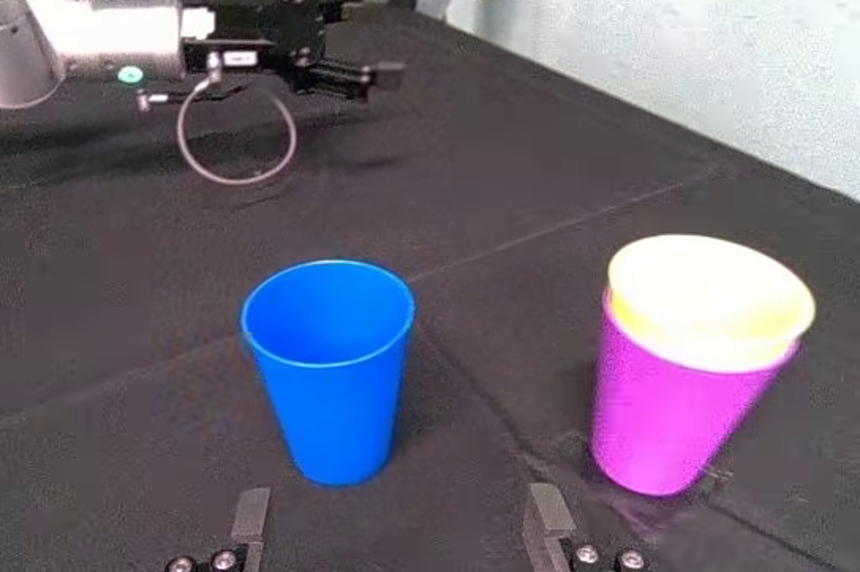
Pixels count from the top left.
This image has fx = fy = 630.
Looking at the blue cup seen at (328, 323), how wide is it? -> 5.6cm
